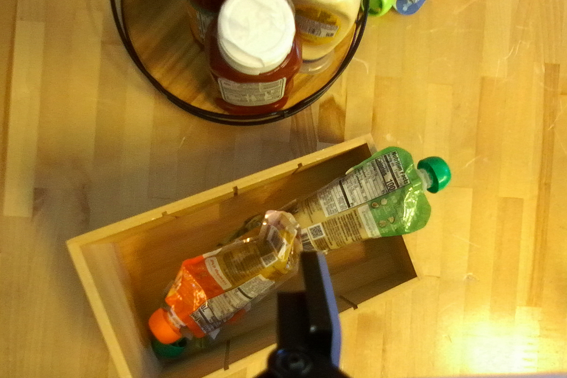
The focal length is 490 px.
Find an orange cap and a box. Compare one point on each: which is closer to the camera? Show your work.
Orange cap: pixel (165, 332), depth: about 42.8 cm
Box: pixel (128, 255), depth: about 48.5 cm
Compare the depths: 42.8 < 48.5
Closer to the camera: orange cap
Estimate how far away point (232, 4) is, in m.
0.326
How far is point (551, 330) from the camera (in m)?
0.525
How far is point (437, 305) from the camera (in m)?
0.517
